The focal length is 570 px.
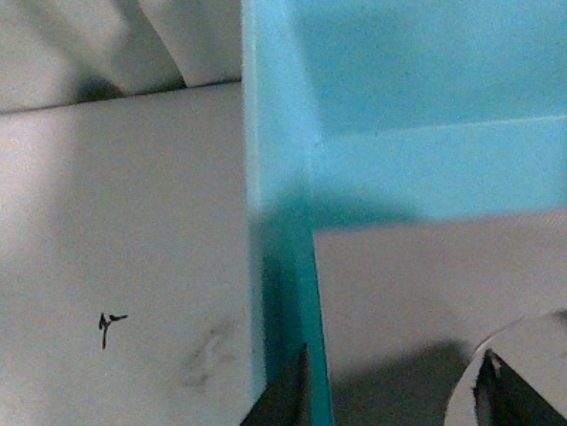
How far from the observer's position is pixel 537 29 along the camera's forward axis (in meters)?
0.201

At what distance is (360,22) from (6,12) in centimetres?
13.2

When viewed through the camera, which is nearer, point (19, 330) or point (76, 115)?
point (19, 330)

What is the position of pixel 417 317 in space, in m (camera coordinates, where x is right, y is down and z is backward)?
(0.033, 0.026, -0.138)

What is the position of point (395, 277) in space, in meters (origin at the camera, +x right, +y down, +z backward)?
(0.029, 0.017, -0.144)

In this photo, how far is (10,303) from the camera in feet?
0.837

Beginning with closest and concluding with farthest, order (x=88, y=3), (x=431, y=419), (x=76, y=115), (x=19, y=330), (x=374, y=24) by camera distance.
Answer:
(x=431, y=419)
(x=374, y=24)
(x=88, y=3)
(x=19, y=330)
(x=76, y=115)

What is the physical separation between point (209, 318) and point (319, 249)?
103 mm

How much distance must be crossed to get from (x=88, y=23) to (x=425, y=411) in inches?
7.51

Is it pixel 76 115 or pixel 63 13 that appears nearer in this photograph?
pixel 63 13

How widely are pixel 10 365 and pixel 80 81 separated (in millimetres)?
130

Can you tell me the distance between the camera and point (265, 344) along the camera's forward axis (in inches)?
4.98

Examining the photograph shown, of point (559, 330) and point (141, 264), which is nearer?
point (559, 330)

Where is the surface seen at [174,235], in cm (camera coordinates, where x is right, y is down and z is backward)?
(-4.8, 1.0, -25.8)

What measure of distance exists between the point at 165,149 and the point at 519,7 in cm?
16.5

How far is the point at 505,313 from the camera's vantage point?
13.3 centimetres

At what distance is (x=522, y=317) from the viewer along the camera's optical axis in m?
0.132

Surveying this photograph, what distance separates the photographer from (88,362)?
240mm

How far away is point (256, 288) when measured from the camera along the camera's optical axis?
0.428 ft

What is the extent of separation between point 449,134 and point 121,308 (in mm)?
164

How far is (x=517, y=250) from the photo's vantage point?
0.140 meters

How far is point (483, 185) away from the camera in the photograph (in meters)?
0.245

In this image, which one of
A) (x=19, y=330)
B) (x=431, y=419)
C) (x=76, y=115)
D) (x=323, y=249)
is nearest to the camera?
(x=431, y=419)
